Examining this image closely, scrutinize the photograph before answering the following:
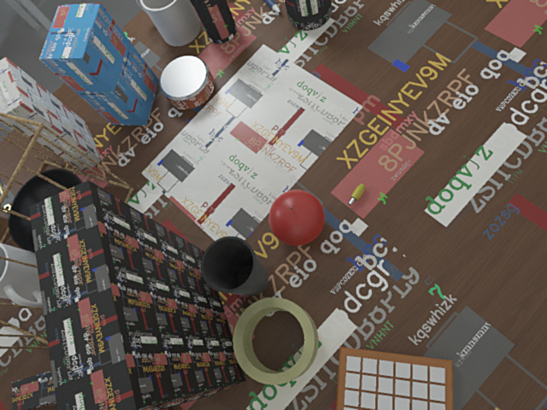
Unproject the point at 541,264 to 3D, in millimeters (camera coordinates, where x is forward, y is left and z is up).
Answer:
(510, -328, -73)

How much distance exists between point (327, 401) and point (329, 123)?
38.5cm

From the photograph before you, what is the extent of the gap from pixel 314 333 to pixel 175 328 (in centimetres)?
18.5

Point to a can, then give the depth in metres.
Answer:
(186, 82), 0.668 metres

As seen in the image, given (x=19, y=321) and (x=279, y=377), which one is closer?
(x=279, y=377)

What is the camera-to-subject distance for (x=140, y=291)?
0.35 meters

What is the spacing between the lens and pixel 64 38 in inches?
21.90

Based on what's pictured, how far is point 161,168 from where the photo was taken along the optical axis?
2.184 feet

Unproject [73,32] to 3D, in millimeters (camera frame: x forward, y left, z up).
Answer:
(556, 266, 231)

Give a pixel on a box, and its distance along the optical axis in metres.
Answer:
(47, 112), 0.589 metres

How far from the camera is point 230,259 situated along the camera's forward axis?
0.54 m

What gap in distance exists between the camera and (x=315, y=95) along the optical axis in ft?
2.14

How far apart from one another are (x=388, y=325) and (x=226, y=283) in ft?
0.69

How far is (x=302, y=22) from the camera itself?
675mm

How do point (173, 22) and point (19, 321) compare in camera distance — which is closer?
point (19, 321)

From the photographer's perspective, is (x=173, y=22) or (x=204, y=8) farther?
(x=173, y=22)

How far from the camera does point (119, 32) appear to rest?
1.997 ft

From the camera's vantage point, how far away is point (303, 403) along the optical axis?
51.4 cm

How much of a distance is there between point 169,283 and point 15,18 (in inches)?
82.45
